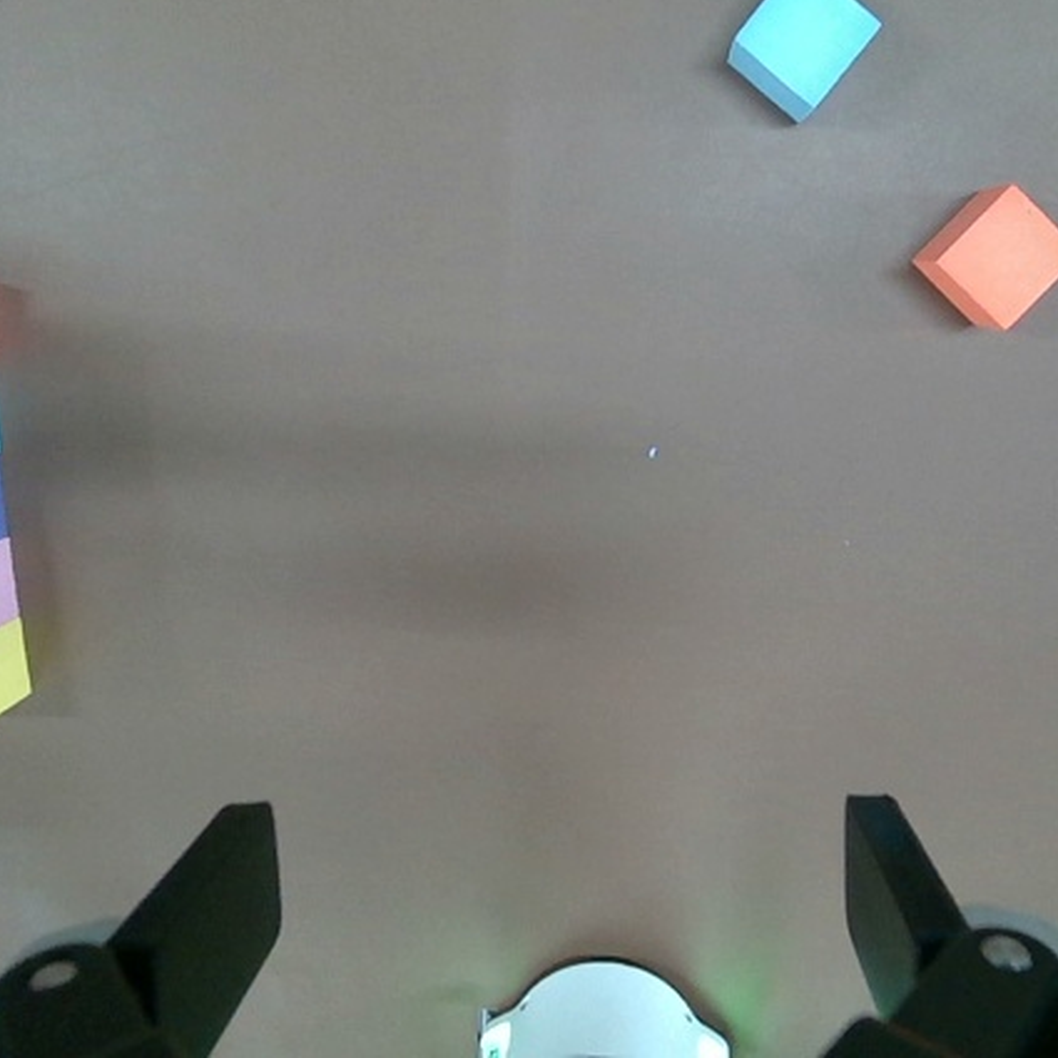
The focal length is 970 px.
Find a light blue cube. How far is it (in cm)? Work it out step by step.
Pixel: (810, 31)
Edge pixels: (760, 6), (842, 72)
Size in the image = sqrt((842 - 760)^2 + (72 - 6)^2) = 105 px
Real size: about 5.9 cm
Distance = focal length * real size / size in the image = 970 * 5.9 / 105 = 54.5 cm
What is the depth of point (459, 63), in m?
0.606
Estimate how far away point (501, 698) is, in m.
0.688
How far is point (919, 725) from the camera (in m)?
0.681
